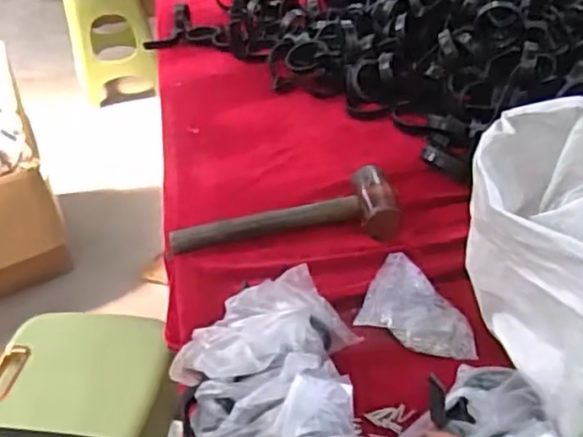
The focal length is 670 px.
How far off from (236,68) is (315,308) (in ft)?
2.511

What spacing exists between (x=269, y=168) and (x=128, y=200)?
1.216 metres

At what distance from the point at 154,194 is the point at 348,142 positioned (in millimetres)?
1197

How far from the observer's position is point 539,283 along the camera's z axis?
1.997 ft

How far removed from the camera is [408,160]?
0.964m

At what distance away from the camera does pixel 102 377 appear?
3.696 feet

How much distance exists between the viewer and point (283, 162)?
0.991m

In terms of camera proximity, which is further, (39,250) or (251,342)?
(39,250)

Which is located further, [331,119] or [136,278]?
[136,278]

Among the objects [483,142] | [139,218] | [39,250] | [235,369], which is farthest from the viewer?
[139,218]

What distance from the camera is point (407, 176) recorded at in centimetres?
94.6

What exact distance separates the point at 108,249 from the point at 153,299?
10.58 inches

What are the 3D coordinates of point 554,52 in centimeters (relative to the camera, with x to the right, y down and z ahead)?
(38.8, -24.4, 97.7)

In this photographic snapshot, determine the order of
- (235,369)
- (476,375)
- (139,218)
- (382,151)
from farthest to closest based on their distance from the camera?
1. (139,218)
2. (382,151)
3. (476,375)
4. (235,369)

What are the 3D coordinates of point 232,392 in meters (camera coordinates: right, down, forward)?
(-0.051, 0.149, 0.571)

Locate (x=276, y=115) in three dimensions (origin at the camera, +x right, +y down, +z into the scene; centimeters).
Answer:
(-2.5, -17.0, 110.0)

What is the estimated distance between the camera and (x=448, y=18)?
110.7 centimetres

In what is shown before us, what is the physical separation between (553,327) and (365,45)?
698mm

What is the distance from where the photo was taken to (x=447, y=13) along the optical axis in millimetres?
1114

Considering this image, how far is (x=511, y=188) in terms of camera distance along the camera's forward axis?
0.732m

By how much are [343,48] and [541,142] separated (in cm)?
48.4

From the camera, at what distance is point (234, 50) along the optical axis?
4.455 feet

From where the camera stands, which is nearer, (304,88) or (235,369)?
(235,369)
